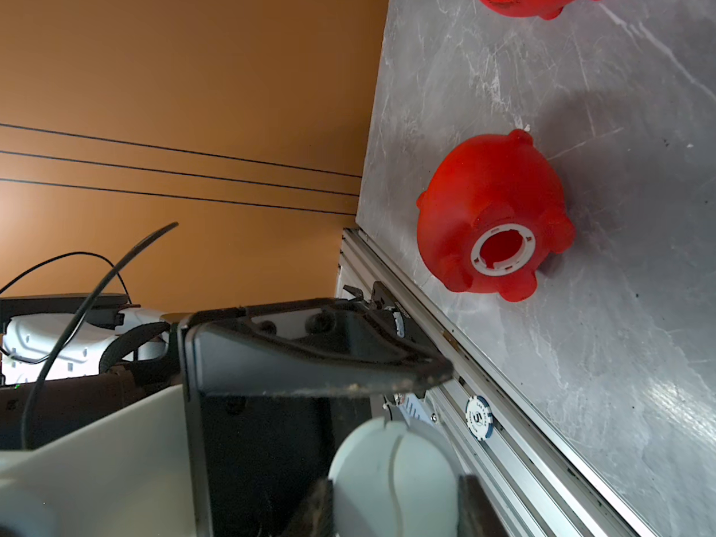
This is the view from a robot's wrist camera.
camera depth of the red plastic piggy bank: 25.0 cm
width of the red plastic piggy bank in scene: 9.9 cm
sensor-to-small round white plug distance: 9.3 cm
